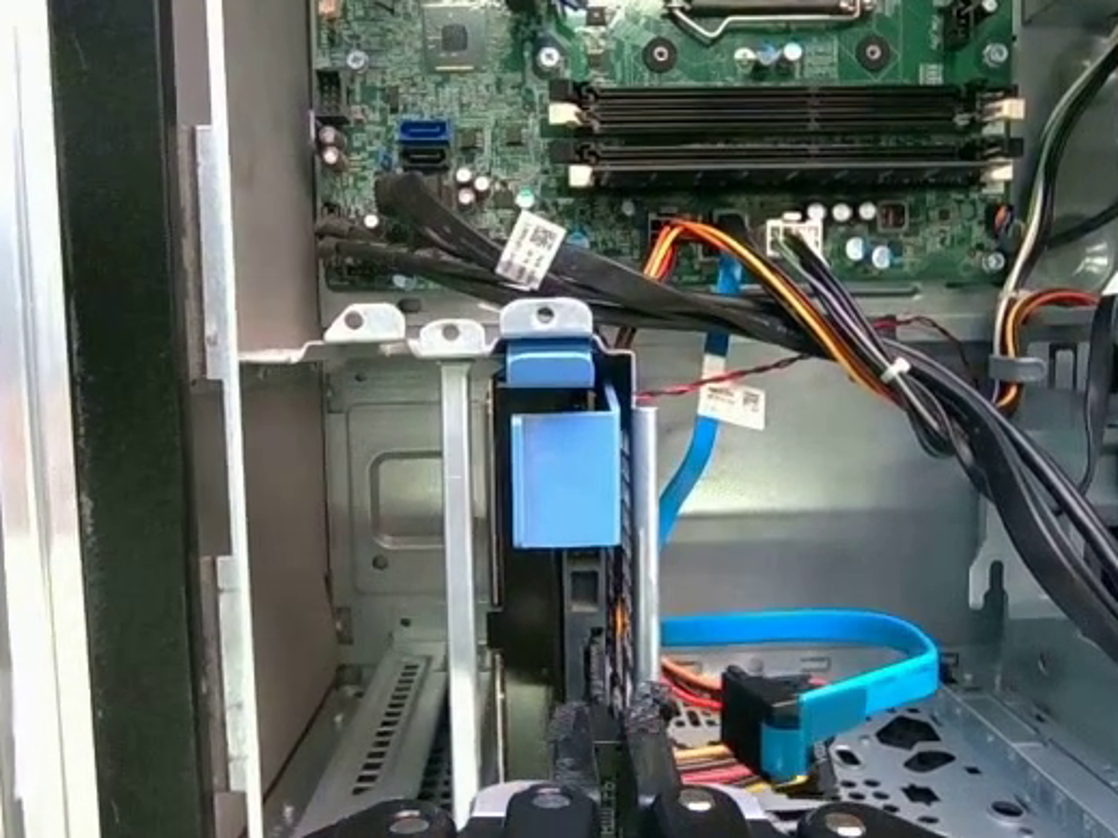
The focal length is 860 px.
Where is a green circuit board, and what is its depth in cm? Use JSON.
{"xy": [390, 61], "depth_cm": 29.2}
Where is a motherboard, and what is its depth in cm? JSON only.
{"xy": [615, 57], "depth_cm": 29.3}
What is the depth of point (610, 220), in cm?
29.6
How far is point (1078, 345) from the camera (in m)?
0.259
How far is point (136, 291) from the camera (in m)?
0.143
